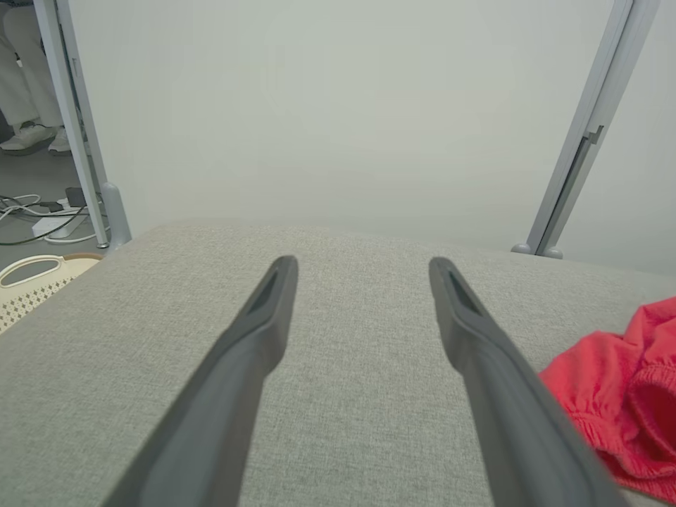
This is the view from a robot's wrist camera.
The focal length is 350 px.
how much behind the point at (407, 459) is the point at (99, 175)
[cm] 69.0 centimetres
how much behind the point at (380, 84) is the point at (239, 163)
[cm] 15.3 centimetres
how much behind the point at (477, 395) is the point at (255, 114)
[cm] 65.1 centimetres
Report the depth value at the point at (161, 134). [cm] 79.5 centimetres
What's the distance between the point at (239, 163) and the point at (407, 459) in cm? 71.3 centimetres
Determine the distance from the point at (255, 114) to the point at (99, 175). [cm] 46.6 centimetres
